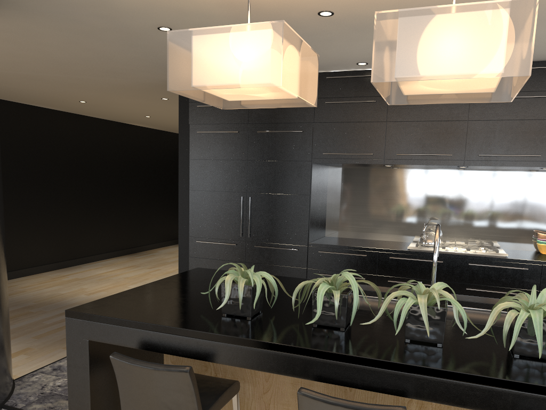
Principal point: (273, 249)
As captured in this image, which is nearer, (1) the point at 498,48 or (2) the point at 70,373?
(1) the point at 498,48

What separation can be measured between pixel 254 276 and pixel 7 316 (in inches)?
76.6

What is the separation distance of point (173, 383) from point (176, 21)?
8.46ft

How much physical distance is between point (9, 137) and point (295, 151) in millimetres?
4914

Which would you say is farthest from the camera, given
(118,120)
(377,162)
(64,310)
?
(118,120)

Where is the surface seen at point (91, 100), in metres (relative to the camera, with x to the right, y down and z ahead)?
(-2.66, -2.19, 6.89)

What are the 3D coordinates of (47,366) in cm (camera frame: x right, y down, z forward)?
(-171, 88, 356)

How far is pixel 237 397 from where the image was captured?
7.20ft

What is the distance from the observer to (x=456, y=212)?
16.4 ft

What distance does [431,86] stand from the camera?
1968 millimetres

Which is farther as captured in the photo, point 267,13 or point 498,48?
point 267,13

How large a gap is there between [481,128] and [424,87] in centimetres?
253

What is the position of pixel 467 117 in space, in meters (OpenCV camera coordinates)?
(1.74, -1.19, 4.22)

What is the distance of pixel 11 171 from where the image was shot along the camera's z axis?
7.26m

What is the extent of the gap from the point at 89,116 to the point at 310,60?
297 inches

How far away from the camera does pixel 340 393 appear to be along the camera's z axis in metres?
2.29

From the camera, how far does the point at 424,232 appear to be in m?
4.64

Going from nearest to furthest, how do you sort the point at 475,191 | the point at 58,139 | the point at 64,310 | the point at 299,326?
the point at 299,326, the point at 475,191, the point at 64,310, the point at 58,139

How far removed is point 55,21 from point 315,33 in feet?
6.13

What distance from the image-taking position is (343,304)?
1904 mm

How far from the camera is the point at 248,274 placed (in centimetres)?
209

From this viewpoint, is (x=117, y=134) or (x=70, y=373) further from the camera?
(x=117, y=134)

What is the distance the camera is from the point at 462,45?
1.67 m
